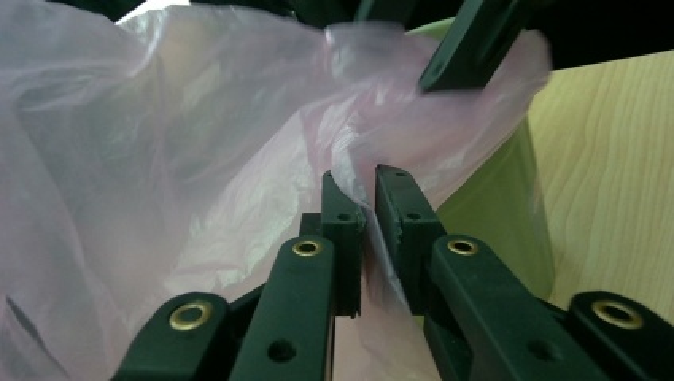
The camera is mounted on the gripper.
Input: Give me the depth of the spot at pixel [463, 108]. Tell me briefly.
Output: The spot at pixel [463, 108] sits 119 mm from the camera.
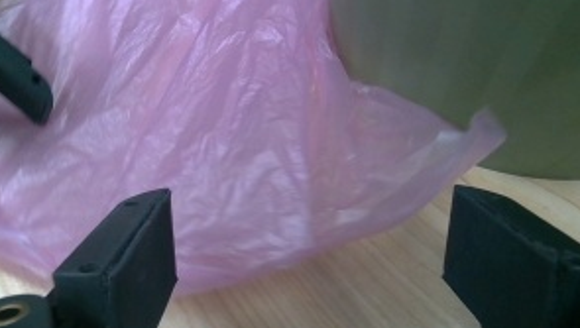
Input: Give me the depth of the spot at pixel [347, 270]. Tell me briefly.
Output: The spot at pixel [347, 270] sits 135 mm from the camera.
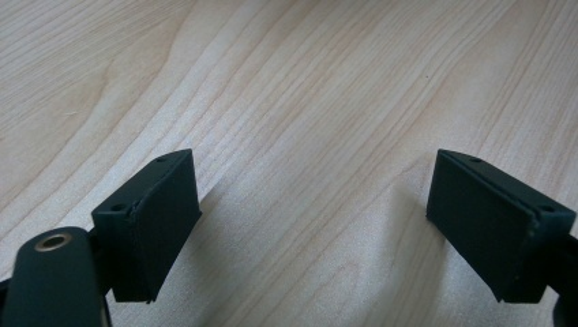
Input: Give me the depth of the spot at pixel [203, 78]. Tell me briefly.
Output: The spot at pixel [203, 78] sits 127 mm from the camera.
